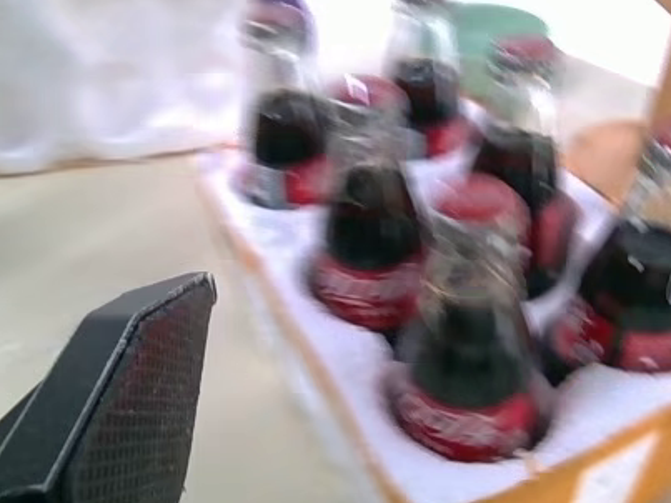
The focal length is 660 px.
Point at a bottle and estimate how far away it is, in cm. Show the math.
Pixel: (292, 119)
Edge pixels: (288, 207), (290, 7)
Span in the image = sqrt((290 - 288)^2 + (207 - 7)^2) = 200 px
Actual span: about 9.8 cm
Depth = focal length * actual span / span in the image = 660 * 9.8 / 200 = 32.3 cm
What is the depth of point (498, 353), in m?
0.22
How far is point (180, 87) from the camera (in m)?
0.53
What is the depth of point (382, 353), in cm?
27.2
